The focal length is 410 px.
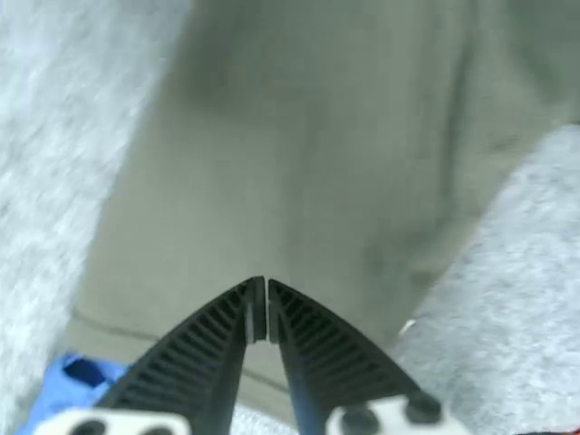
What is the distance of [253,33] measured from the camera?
170 millimetres

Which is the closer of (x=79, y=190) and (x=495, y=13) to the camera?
(x=495, y=13)

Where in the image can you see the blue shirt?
[72, 376]

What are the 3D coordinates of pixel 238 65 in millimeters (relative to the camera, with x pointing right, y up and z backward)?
(-21, 65, -174)

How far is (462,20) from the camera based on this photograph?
6.60 inches

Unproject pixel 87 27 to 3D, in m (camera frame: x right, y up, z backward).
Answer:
(-0.083, 0.079, -0.170)

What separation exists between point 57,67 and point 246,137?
85 millimetres

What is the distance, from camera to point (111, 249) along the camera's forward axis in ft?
0.672

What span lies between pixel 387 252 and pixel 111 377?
0.544 ft

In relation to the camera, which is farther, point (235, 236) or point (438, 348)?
point (438, 348)

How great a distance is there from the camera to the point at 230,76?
17.6 centimetres

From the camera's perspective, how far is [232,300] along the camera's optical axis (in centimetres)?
12.0

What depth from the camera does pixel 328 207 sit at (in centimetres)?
19.6

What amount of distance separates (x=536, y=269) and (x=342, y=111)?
12.8 centimetres

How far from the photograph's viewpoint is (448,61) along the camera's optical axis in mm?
173

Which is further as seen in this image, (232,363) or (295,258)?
(295,258)

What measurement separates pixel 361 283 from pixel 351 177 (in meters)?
0.057

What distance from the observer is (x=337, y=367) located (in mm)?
92

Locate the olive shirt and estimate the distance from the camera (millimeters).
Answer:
[299,163], 189 millimeters
